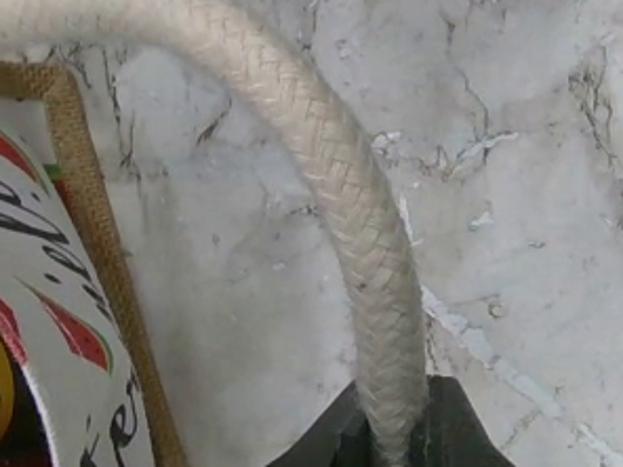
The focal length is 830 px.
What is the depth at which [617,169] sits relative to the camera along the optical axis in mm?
262

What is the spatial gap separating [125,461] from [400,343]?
4.55 inches

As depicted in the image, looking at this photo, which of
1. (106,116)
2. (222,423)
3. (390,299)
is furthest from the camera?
(106,116)

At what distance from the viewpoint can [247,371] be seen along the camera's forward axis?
0.283 m

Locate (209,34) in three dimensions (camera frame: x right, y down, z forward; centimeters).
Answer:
(-1.2, -2.4, 10.6)

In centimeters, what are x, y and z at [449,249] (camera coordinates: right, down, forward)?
(4.6, 0.5, 27.2)

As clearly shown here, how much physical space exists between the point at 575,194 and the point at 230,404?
0.444 ft

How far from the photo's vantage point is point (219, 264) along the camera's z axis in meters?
0.290

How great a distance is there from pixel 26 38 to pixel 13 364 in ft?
0.415

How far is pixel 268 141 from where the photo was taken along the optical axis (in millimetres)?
291

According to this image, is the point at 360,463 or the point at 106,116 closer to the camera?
the point at 360,463

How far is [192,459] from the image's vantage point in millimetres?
284

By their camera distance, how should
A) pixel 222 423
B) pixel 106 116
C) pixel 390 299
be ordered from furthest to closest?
pixel 106 116 → pixel 222 423 → pixel 390 299

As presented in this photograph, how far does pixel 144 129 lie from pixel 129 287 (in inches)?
2.17

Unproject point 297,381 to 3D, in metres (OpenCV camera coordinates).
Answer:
(-0.004, 0.050, 0.278)

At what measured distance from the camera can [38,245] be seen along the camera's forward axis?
0.209m

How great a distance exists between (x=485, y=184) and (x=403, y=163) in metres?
0.029

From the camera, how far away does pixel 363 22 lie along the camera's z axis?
288mm

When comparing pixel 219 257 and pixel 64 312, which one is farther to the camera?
pixel 219 257

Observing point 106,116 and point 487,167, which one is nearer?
point 487,167

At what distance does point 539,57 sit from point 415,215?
0.067 m

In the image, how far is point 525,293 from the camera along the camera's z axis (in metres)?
0.264

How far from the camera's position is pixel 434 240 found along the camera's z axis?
0.897 ft
